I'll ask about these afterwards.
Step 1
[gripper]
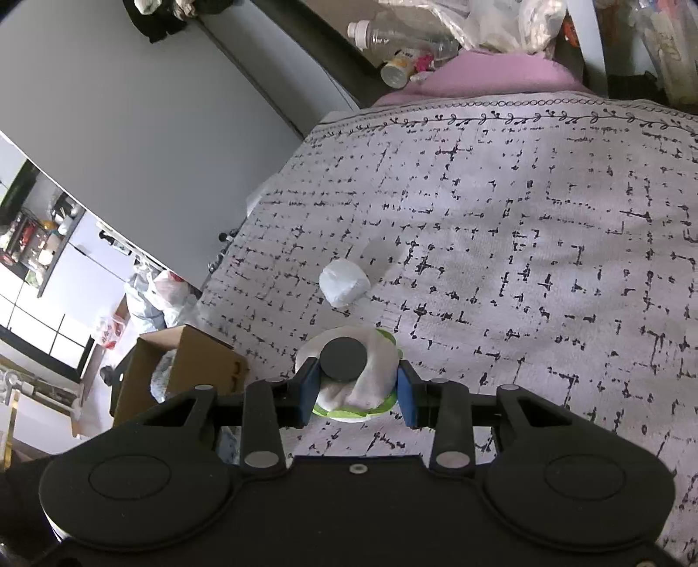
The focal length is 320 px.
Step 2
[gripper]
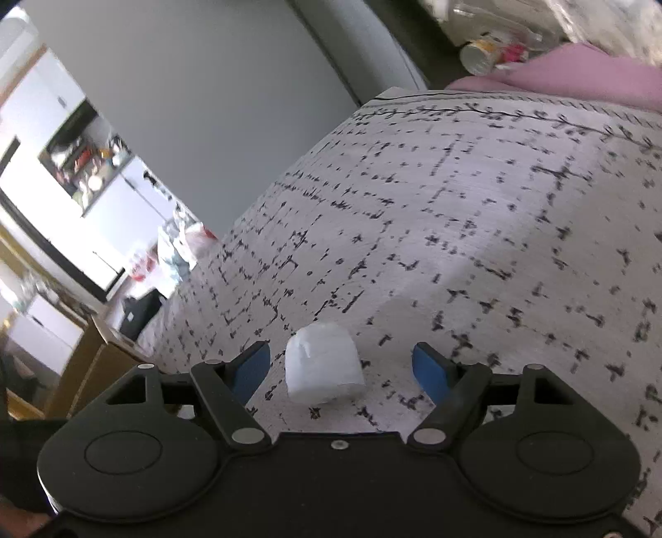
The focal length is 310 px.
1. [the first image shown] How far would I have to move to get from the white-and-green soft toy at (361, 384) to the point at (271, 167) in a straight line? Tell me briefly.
Looks like 155.5 cm.
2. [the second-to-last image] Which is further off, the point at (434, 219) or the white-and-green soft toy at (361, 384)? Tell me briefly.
I'd go with the point at (434, 219).
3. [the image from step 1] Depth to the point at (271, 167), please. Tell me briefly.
148.6 cm.
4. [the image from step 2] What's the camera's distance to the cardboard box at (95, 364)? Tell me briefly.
Maybe 17.7 cm.
